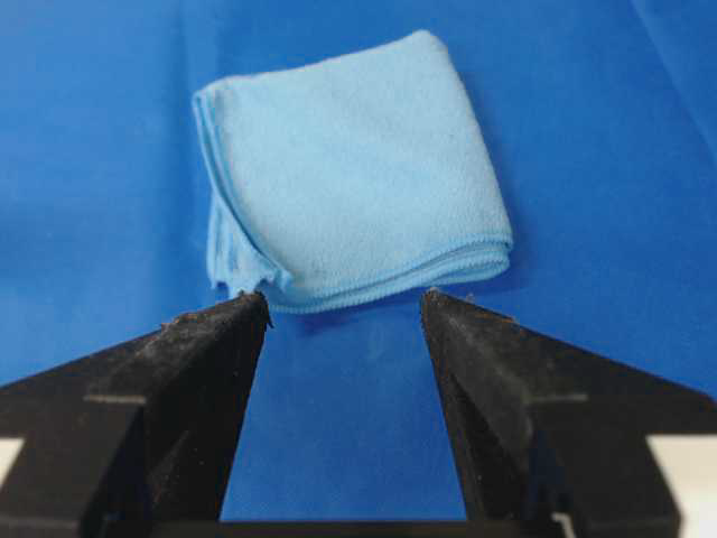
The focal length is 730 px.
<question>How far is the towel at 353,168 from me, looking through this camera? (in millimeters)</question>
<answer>Close to 378mm.</answer>
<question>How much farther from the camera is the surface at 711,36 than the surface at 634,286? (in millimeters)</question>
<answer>About 80mm further away.</answer>
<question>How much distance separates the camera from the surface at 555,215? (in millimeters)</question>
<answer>It's roughly 370mm from the lens.</answer>
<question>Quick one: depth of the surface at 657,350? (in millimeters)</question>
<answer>Roughly 326mm from the viewpoint.</answer>
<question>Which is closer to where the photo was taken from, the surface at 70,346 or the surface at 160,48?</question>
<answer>Pretty sure it's the surface at 70,346.</answer>
